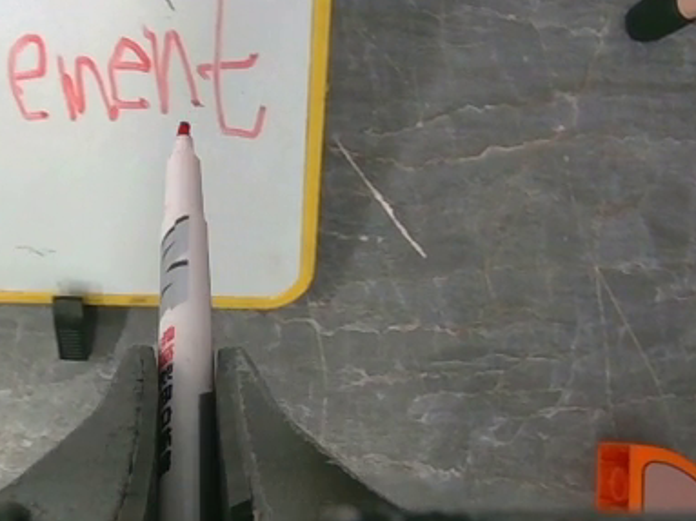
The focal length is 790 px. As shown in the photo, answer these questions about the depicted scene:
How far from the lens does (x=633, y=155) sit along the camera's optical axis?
382 millimetres

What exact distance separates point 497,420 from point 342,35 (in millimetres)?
190

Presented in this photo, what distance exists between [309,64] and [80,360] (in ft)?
0.55

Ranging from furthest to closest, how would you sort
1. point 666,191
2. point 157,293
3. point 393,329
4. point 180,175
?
point 666,191 → point 393,329 → point 157,293 → point 180,175

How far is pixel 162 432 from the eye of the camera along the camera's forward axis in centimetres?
11.5

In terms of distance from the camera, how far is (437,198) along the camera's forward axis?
0.37m

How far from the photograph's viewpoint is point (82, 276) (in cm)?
31.4

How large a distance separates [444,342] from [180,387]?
0.797ft

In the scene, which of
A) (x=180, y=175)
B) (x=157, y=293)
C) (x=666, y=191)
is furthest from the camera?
(x=666, y=191)

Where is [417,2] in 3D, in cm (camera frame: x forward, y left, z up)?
(38.8, -3.1, 12.3)

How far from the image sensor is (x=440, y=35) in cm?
38.6

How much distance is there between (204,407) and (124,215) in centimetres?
19.2

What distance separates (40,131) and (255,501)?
0.761 feet

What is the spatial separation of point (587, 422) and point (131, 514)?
30.8cm

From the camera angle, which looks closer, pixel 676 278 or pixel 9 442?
pixel 9 442

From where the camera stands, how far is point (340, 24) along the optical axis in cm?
38.2

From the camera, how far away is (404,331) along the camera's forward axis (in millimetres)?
355

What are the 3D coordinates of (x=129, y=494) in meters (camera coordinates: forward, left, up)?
(0.079, 0.023, -0.025)

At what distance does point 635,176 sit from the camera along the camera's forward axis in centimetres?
38.0

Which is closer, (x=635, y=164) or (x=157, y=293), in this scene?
(x=157, y=293)

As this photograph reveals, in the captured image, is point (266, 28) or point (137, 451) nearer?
point (137, 451)

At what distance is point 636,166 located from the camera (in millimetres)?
381

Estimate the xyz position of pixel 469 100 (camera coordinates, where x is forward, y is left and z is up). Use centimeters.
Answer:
(38.0, -5.4, 7.4)
